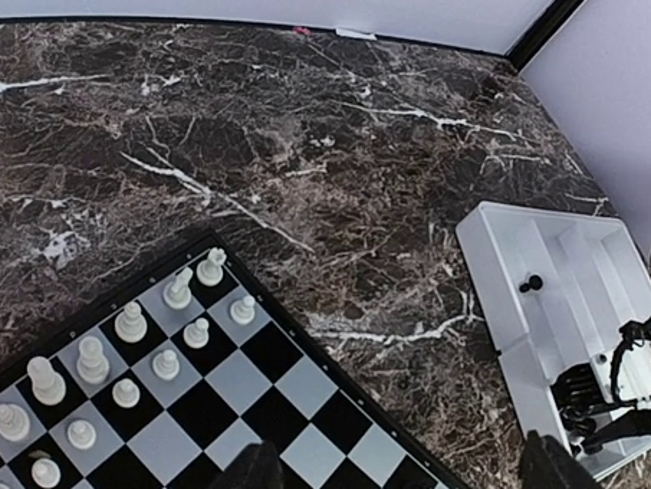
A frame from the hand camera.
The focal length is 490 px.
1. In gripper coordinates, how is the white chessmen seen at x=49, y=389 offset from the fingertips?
183 mm left, 86 mm down and 84 mm forward
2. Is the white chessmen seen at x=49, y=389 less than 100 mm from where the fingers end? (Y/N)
N
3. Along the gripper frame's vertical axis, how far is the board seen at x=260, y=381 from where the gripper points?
129 mm down
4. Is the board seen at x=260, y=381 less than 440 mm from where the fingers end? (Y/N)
Y
